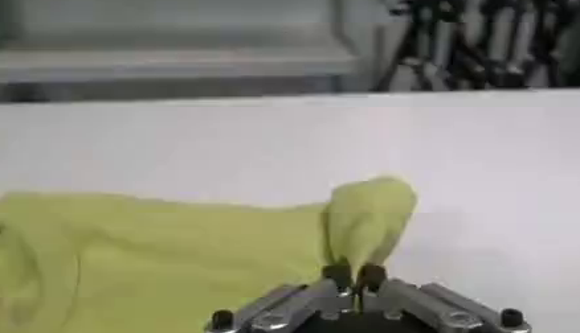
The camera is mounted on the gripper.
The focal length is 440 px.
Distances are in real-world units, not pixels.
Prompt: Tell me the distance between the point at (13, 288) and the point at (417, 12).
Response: 120.5 cm

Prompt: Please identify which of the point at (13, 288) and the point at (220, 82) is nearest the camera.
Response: The point at (13, 288)

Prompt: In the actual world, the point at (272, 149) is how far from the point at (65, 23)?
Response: 112.6 cm

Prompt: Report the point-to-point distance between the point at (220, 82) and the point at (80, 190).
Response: 105.2 cm

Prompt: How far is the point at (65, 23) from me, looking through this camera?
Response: 130.7 cm

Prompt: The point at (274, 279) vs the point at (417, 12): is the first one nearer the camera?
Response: Yes

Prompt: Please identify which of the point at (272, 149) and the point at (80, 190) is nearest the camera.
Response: The point at (80, 190)

